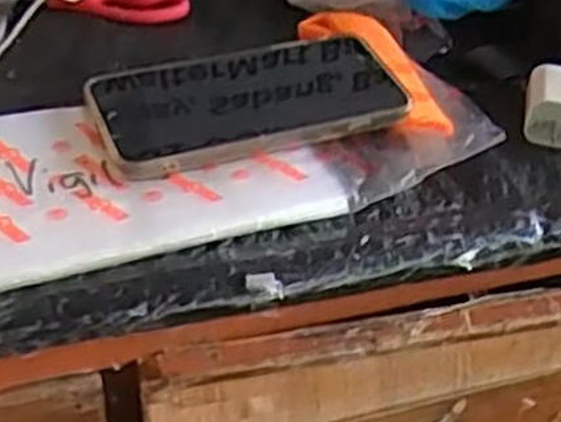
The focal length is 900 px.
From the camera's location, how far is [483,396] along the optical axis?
1.443 feet

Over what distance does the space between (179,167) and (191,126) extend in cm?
7.6

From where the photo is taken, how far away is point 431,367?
0.422 metres

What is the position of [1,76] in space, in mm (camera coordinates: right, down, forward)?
(-152, -73, 514)

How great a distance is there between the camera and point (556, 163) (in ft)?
1.602

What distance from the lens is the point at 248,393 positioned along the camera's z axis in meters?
0.403

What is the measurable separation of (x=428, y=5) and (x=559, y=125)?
0.413 feet

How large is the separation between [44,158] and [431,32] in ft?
0.845

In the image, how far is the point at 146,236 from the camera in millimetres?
405

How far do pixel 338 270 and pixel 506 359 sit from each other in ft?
0.323

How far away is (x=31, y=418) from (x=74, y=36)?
0.245 meters

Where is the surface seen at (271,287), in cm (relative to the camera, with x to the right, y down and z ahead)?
(-0.4, 3.4, 39.7)

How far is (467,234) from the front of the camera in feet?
1.418

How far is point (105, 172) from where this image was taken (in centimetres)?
43.6

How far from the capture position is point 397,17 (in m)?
0.575

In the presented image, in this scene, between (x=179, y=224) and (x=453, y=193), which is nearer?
(x=179, y=224)

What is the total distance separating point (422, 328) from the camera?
417mm

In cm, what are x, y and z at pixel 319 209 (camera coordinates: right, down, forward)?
(1.9, 0.0, 43.3)

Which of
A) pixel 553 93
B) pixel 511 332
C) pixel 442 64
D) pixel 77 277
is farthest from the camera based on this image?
pixel 442 64

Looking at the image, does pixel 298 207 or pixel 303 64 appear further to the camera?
pixel 303 64

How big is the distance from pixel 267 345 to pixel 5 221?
126mm

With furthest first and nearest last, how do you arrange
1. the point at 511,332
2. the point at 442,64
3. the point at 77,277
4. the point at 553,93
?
the point at 442,64
the point at 553,93
the point at 511,332
the point at 77,277

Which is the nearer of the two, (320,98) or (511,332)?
(511,332)
